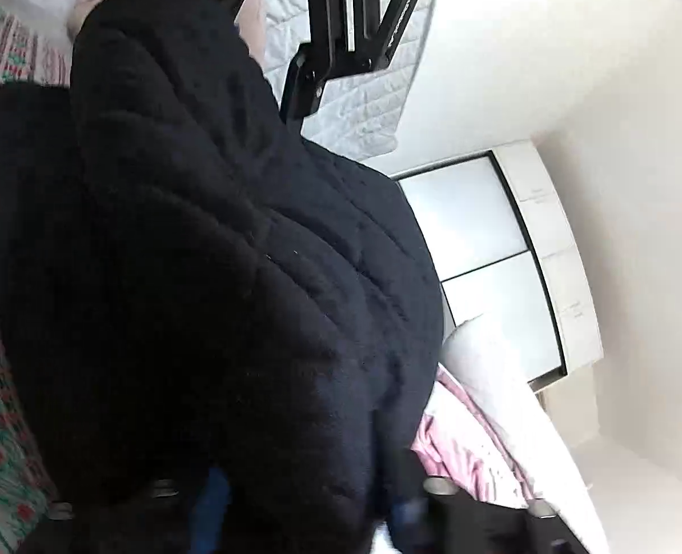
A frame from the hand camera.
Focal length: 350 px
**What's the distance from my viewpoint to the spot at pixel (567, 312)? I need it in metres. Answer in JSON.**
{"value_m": 2.32}

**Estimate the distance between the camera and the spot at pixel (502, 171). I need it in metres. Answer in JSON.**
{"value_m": 2.27}

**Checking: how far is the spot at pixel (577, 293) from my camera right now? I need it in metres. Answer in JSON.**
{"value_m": 2.31}

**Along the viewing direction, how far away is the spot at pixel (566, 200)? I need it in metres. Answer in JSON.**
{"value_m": 2.33}

